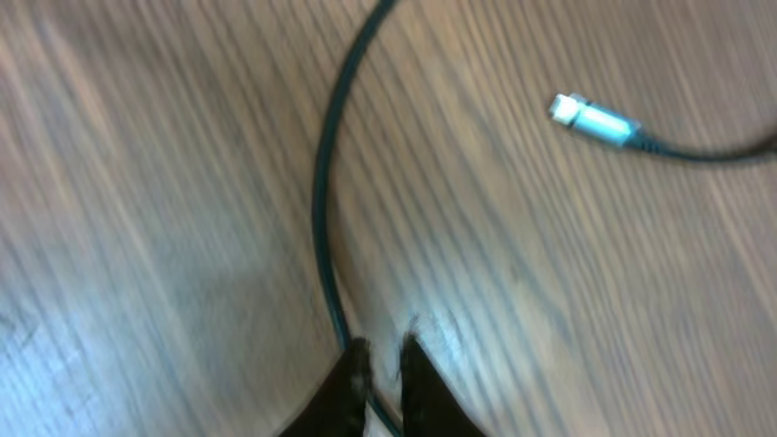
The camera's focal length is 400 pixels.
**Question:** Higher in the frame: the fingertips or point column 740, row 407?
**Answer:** the fingertips

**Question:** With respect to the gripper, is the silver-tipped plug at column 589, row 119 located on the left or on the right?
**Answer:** right

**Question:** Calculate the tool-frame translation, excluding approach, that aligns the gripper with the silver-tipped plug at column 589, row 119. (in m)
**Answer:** right: 0.076 m and up: 0.041 m

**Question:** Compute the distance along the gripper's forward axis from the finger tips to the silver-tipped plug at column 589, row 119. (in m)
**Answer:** roughly 0.080 m

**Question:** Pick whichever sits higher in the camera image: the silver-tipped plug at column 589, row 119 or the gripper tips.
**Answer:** the silver-tipped plug at column 589, row 119

